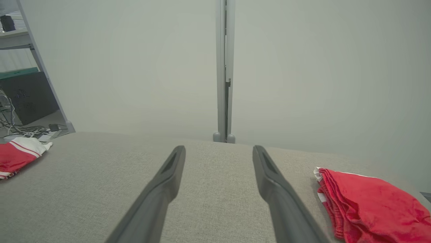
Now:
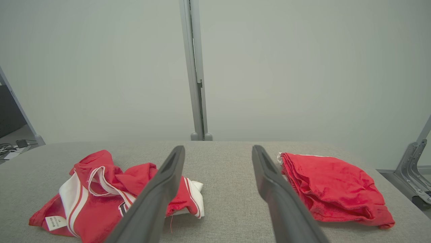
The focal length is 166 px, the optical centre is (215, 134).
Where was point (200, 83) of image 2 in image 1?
[228, 82]
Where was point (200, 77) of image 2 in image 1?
[229, 76]
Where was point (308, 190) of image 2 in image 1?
[357, 219]
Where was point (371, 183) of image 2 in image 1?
[427, 216]
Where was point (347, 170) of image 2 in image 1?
[398, 196]
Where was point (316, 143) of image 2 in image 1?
[354, 158]
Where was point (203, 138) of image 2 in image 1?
[225, 139]
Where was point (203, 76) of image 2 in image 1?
[233, 75]
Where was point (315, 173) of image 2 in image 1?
[362, 197]
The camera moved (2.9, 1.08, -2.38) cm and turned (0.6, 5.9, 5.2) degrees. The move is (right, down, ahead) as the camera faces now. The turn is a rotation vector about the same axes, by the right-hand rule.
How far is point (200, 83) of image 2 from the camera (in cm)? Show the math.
Same point in image 1: (228, 82)
Lens distortion: small
Without the rotation = (228, 82) rotated by (-0.6, -5.9, -5.2) degrees = (206, 84)
Shift in x = 206 − 200 = 6 px, too small to triangulate
Depth ≈ 74.5 cm
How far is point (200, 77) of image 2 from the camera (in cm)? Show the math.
Same point in image 1: (229, 76)
Lens distortion: small
Without the rotation = (229, 76) rotated by (-0.6, -5.9, -5.2) degrees = (207, 78)
Shift in x = 207 − 200 = 7 px, too small to triangulate
Depth ≈ 72.6 cm
